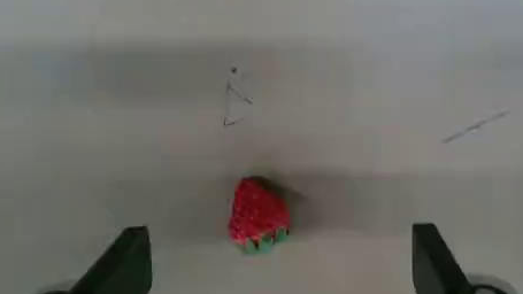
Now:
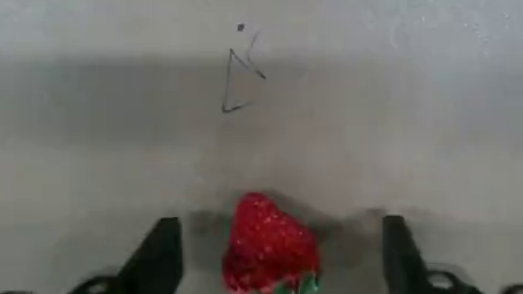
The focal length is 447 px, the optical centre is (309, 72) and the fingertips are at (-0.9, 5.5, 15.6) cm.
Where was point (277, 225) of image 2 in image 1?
[263, 199]
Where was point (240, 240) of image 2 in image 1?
[238, 208]
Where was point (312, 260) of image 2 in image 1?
[284, 220]
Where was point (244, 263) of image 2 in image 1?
[240, 222]
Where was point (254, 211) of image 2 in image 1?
[247, 191]
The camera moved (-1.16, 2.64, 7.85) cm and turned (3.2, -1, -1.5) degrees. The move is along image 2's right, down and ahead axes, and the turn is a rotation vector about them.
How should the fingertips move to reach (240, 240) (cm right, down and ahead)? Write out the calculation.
In image 1: (238, 208)
Lens distortion: small
With the camera's turn undone = (238, 208) rotated by (-3.2, 1, 1.5) degrees = (241, 234)
Shift in y = 234 - 240 = -6 px, too small to triangulate
Estimated depth: about 14.3 cm
Right of the camera = (x - centre x) * depth / focal length = (240 - 309) * 14.3 / 447 = -2.2 cm
Down from the camera = (y - centre y) * depth / focal length = (240 - 72) * 14.3 / 447 = 5.4 cm
From the fingertips = (right, down, depth) - fingertips = (-2.2, 5.4, 14.3) - (-0.9, 5.5, 15.6) = (-1.3, -0.1, -1.3) cm
Would closing now pinch that exact spot? yes
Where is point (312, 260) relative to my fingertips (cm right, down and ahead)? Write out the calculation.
In image 1: (284, 220)
Lens distortion: small
With the camera's turn undone = (284, 220) rotated by (-3.2, 1, 1.5) degrees = (287, 247)
Shift in x = 287 - 312 = -25 px
Pixels from centre = 287 - 309 = -22 px
Depth = (focal length * move right - pixels from centre * move ahead) / shift = (447 * (-1.16) - (-22) * 7.85) / (-25) = (-518.52 - (-172.7)) / (-25) = -345.82 / (-25) = 13.8 cm
Right of the camera = (x - centre x) * depth / focal length = (312 - 309) * 13.8 / 447 = 0.1 cm
Down from the camera = (y - centre y) * depth / focal length = (260 - 72) * 13.8 / 447 = 5.8 cm
From the fingertips = (right, down, depth) - fingertips = (0.1, 5.8, 13.8) - (-0.9, 5.5, 15.6) = (1.0, 0.3, -1.8) cm
Would closing now pinch that exact spot? yes
